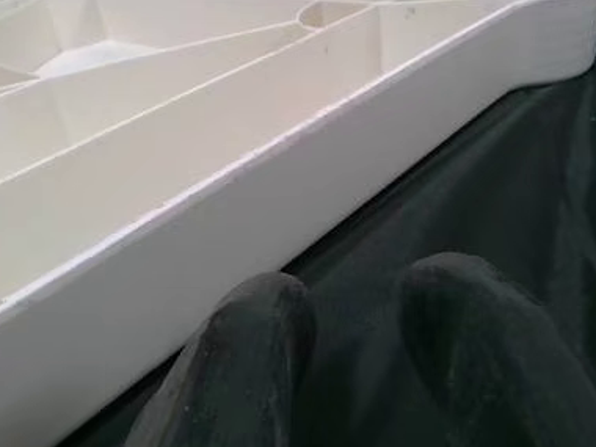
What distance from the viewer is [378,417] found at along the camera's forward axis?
0.10 m

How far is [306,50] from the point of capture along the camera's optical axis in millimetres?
208

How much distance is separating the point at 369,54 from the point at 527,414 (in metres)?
0.18

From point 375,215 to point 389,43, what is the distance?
3.53 inches

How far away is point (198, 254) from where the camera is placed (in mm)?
125

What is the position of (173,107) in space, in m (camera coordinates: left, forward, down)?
(0.035, 0.178, -0.033)

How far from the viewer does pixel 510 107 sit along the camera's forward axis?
20.7cm

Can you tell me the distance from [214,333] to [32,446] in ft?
0.17

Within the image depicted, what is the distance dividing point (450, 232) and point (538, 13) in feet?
0.30

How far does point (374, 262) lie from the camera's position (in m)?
0.15

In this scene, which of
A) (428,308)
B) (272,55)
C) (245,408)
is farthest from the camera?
(272,55)

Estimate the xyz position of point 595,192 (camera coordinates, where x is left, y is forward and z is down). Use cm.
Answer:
(-7.7, 16.2, -0.8)

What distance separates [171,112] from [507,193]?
9.4cm

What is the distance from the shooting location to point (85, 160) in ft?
0.52

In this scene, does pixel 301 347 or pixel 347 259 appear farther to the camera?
pixel 347 259

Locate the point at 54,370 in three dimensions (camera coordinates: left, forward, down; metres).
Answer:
(0.040, 0.105, 0.024)

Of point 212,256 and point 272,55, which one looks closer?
point 212,256

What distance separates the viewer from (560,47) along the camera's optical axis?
0.683ft

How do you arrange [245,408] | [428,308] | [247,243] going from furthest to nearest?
[247,243]
[428,308]
[245,408]

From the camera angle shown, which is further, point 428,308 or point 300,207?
point 300,207

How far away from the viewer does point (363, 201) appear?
168 mm

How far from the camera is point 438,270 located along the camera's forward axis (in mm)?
96

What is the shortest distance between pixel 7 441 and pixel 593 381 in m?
0.09
